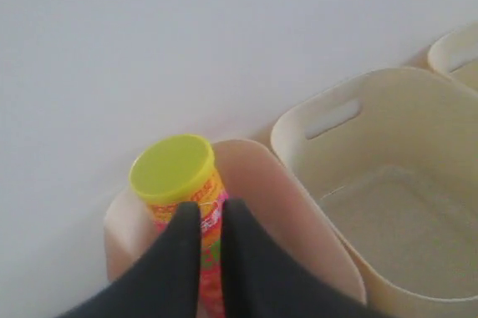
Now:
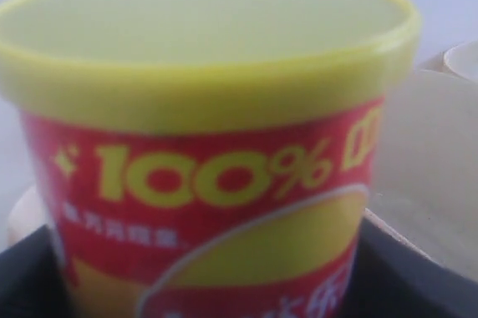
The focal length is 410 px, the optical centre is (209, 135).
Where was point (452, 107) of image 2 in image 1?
[431, 100]
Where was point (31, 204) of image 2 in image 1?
[115, 206]
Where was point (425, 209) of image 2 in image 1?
[427, 180]
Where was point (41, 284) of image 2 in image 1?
on the gripper
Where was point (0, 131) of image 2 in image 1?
[91, 163]
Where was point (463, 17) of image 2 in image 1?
[453, 10]
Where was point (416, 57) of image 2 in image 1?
[409, 53]
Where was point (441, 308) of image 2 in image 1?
on the gripper
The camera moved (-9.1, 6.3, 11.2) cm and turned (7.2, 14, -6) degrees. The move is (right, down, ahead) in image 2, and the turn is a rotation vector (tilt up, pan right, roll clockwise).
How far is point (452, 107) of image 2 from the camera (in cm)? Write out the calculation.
In image 1: (431, 100)
Lens distortion: small
With the camera's turn undone = (431, 100) rotated by (-7.2, -14, 6) degrees = (314, 169)
Shift in x = 314 - 452 = -138 px
Pixels from centre = 314 - 209 = 105 px
Depth = (focal length * move right - pixels from centre * move ahead) / shift = (410 * (-9.1) - 105 * 11.2) / (-138) = (-3731 - 1176) / (-138) = -4907 / (-138) = 35.6 cm
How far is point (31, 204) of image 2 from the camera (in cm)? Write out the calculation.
In image 1: (115, 206)
Lens distortion: small
With the camera's turn undone = (115, 206) rotated by (-7.2, -14, 6) degrees = (-15, 253)
Shift in y = 253 - 204 = 49 px
Pixels from centre = 253 - 135 = 118 px
Depth = (focal length * move down - pixels from centre * move ahead) / shift = (410 * 6.3 - 118 * 11.2) / 49 = (2583 - 1321.6) / 49 = 1261.4 / 49 = 25.7 cm
